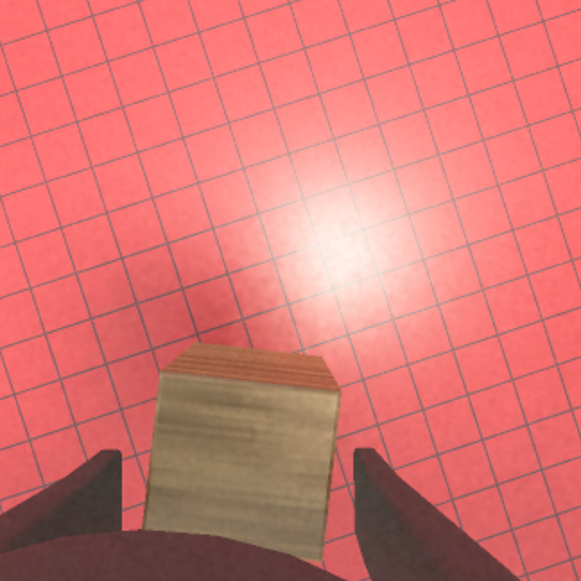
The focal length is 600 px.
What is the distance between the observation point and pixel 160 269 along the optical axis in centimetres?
19.5

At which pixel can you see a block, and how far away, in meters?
[244,447], 0.135 meters

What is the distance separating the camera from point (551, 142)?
19.7 cm

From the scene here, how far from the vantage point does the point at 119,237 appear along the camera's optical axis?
0.638 feet

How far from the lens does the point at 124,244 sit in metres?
0.195

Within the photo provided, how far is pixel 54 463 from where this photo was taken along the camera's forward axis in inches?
7.71

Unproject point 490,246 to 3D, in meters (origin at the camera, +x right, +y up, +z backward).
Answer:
(0.066, 0.015, -0.197)

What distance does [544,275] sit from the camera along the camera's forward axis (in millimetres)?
198

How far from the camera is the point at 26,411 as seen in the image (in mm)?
195

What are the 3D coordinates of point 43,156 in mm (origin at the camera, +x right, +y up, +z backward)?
(-80, 44, -193)

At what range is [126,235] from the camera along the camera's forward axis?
19.5 cm
